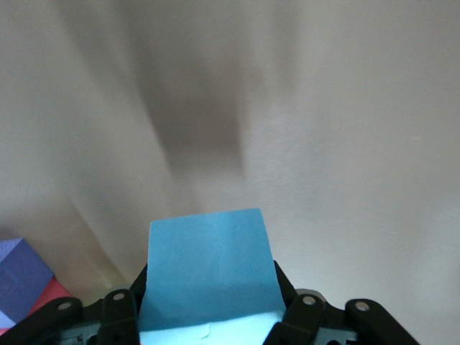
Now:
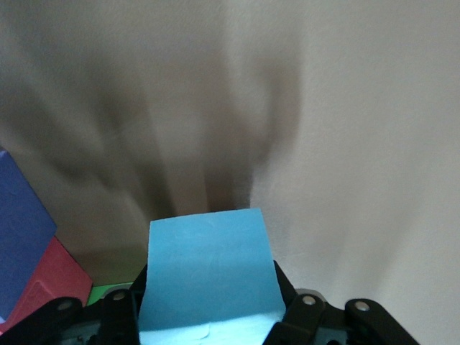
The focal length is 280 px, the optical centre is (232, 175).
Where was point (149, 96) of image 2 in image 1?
[80, 211]
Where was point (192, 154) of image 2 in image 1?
[111, 235]
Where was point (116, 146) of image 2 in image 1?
[72, 233]
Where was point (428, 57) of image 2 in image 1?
[220, 183]
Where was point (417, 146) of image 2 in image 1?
hidden
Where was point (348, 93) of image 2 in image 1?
[183, 203]
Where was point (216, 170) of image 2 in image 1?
[128, 243]
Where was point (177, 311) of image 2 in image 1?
moved
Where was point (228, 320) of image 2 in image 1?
moved
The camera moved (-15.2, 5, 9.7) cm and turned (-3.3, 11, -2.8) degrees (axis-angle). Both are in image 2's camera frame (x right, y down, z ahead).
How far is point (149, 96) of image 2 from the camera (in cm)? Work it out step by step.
Same point in image 1: (80, 211)
Lens distortion: small
With the camera's turn undone = (80, 211) rotated by (3.3, -11, 2.8) degrees = (1, 189)
Shift in x = 1 − 149 = -148 px
Pixels from centre = 1 − 232 = -231 px
Depth = (focal length × move right − pixels from centre × move ahead) / shift = (280 × (-15.2) − (-231) × 9.7) / (-148) = (-4256 − (-2240.7)) / (-148) = -2015.3 / (-148) = 13.6 cm
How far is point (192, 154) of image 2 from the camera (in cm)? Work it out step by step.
Same point in image 1: (111, 235)
Lens distortion: small
With the camera's turn undone = (111, 235) rotated by (3.3, -11, 2.8) degrees = (39, 216)
Shift in x = 39 − 192 = -153 px
Pixels from centre = 39 − 232 = -193 px
Depth = (focal length × move right − pixels from centre × move ahead) / shift = (280 × (-15.2) − (-193) × 9.7) / (-153) = (-4256 − (-1872.1)) / (-153) = -2383.9 / (-153) = 15.6 cm
